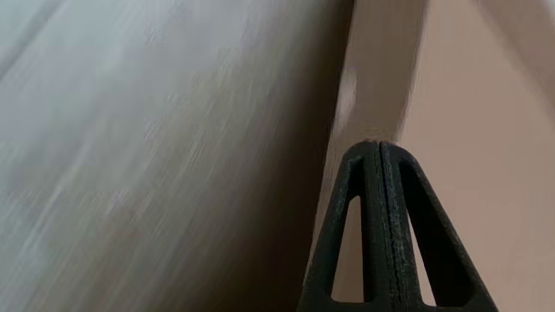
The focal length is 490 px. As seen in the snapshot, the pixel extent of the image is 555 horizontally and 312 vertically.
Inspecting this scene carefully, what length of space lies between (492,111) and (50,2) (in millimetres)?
260

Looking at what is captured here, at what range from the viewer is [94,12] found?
207mm

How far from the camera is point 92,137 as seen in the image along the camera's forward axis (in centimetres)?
21.4

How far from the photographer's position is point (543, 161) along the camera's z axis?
1.202 feet

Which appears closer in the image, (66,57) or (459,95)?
(66,57)

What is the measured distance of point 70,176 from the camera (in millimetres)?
212

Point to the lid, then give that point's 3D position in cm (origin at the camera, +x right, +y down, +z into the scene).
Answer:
[492,165], at (14.6, 0.6, 31.5)

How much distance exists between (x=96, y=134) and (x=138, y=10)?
0.055 metres

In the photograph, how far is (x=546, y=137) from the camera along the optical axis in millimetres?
370

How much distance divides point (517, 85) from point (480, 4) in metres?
0.074

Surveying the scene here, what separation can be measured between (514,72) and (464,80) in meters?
0.068

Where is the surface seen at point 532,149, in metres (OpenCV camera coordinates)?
(0.197, -0.005, 0.355)

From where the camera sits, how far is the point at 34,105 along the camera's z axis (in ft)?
0.660

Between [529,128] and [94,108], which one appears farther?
[529,128]

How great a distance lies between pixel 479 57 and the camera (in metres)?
0.304

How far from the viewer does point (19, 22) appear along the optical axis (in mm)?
194

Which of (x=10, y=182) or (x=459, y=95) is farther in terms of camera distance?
(x=459, y=95)

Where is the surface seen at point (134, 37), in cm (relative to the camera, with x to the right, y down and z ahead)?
(-5.9, -5.0, 21.6)
